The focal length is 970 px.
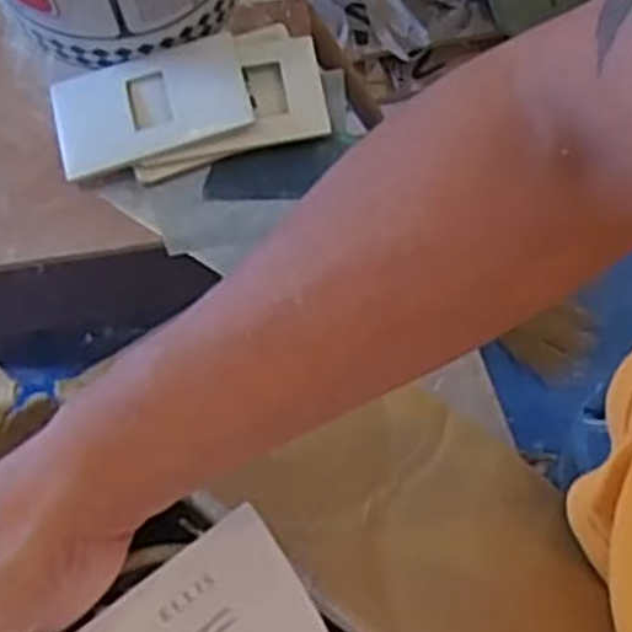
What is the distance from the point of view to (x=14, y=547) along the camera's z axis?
0.386 meters

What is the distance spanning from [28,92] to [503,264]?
1.253ft

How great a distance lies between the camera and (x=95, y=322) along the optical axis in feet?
4.443

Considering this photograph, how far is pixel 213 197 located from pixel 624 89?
345mm

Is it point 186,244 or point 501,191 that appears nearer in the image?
point 501,191

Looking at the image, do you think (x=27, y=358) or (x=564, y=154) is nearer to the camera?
(x=564, y=154)

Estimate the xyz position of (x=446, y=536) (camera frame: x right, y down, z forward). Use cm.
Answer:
(7.2, 11.8, 55.1)

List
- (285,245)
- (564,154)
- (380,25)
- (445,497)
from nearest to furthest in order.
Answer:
(564,154)
(285,245)
(445,497)
(380,25)

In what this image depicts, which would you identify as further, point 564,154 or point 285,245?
point 285,245

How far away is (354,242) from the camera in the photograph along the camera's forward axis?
364 millimetres

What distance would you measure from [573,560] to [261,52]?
358 mm

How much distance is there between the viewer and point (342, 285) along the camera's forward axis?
367 millimetres

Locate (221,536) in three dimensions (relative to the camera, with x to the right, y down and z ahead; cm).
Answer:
(-4.0, 9.5, 45.8)

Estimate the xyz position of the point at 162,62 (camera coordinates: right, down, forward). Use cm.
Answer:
(-9.5, -15.7, 59.6)

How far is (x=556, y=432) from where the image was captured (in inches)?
50.86

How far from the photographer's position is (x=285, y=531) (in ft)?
1.704

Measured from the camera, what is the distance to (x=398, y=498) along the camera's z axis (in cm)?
55.9

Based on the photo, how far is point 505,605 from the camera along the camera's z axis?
0.535 meters

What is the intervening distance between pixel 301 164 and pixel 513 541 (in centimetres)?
25.4

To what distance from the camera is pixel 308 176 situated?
0.602 meters

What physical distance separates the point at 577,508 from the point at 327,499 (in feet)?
0.471

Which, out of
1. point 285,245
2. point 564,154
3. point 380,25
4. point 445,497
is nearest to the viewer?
point 564,154

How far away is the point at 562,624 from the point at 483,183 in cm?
29.7
